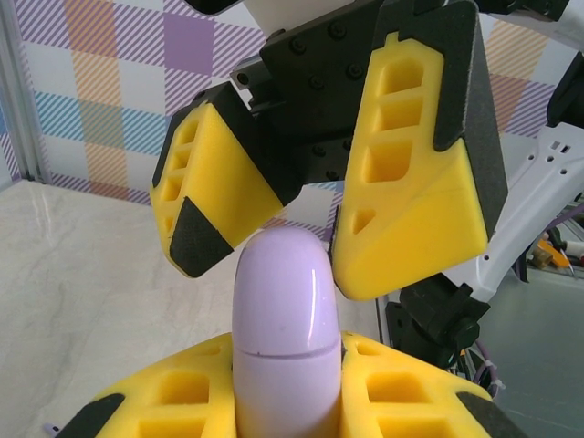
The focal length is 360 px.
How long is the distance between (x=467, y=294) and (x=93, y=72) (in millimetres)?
717

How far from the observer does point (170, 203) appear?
125mm

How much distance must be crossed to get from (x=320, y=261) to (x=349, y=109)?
0.304 feet

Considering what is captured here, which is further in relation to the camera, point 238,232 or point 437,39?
point 238,232

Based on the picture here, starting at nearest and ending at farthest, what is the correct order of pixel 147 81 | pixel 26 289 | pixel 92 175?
pixel 26 289 < pixel 147 81 < pixel 92 175

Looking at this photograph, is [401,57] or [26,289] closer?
[401,57]

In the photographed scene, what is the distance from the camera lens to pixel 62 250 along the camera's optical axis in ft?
1.836

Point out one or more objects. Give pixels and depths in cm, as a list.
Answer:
- case (284,328): 5.8 cm

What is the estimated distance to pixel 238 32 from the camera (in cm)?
59.9

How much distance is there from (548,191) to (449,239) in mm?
353

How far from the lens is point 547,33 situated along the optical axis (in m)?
0.256

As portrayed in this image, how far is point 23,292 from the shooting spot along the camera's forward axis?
478 mm

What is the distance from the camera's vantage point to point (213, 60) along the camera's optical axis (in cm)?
62.8

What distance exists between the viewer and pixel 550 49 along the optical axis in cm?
55.5

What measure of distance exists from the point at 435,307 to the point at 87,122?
716mm

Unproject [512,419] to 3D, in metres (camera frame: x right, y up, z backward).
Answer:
(0.280, -0.247, -0.439)

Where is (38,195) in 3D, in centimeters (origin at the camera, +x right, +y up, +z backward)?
(-47.4, 4.7, -67.7)

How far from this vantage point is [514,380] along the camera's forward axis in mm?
488
